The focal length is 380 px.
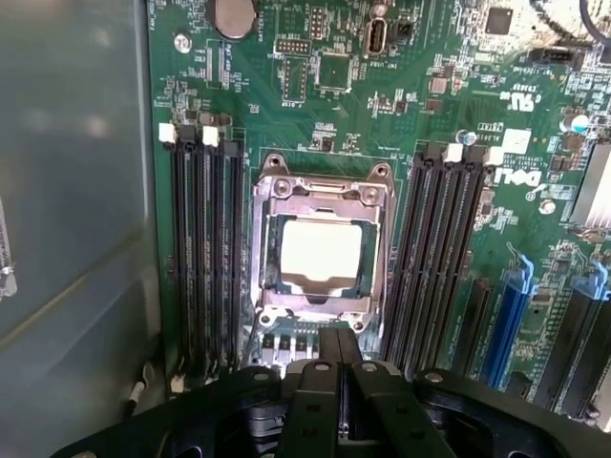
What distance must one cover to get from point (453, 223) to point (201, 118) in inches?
5.59

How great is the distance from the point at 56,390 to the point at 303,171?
140 mm

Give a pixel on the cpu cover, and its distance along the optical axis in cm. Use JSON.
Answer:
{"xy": [374, 267], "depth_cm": 20.9}

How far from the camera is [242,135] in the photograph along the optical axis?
19.0 centimetres

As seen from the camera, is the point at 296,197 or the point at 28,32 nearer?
the point at 28,32

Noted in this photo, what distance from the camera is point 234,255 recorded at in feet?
0.69

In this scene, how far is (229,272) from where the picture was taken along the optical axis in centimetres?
21.3

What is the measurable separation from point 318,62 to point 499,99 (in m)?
0.09

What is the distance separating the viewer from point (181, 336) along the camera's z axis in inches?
8.99

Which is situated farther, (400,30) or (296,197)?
(296,197)

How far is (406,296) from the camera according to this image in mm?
216

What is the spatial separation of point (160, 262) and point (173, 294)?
0.069 feet

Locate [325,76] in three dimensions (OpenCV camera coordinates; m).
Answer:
(0.010, -0.075, 0.180)

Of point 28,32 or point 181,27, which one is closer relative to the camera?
point 28,32

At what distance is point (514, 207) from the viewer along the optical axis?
0.662 ft

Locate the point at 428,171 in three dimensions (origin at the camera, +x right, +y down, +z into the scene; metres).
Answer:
(0.063, -0.032, 0.191)

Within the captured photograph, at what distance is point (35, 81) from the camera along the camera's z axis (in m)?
0.11

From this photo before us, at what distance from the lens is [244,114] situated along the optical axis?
18.6 cm
